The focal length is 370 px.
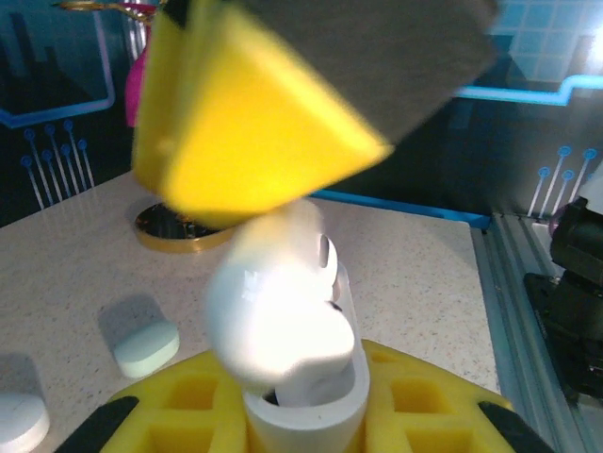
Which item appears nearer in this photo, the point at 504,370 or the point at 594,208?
the point at 594,208

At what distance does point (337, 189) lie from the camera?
75.6 centimetres

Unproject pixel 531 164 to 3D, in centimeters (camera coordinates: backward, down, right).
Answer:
(-62.4, -10.5, 39.5)

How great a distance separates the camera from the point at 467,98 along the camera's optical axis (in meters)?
0.613

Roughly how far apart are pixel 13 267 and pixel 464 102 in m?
0.717

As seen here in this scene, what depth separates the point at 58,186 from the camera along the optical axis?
2.127 ft

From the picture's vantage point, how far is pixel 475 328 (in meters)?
0.401

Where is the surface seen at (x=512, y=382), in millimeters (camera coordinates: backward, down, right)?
(-352, 152, 204)

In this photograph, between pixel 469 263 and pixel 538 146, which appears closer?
pixel 469 263

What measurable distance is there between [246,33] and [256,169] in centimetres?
2.1

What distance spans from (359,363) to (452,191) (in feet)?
2.252

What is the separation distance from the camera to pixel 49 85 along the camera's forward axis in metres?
0.601

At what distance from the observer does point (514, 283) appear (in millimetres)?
481

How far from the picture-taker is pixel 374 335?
0.387 meters

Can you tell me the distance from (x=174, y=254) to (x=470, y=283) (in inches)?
15.80

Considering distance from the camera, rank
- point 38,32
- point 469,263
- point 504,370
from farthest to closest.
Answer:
point 38,32, point 469,263, point 504,370

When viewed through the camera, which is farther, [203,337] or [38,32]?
[38,32]

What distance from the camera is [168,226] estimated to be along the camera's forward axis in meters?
0.546

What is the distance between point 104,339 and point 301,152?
0.391m

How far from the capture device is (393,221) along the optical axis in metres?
0.630

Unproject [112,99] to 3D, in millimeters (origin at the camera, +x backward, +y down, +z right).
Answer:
(-728, -253, -378)

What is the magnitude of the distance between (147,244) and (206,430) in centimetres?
51.3

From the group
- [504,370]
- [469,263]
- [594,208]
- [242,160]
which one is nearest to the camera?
[242,160]
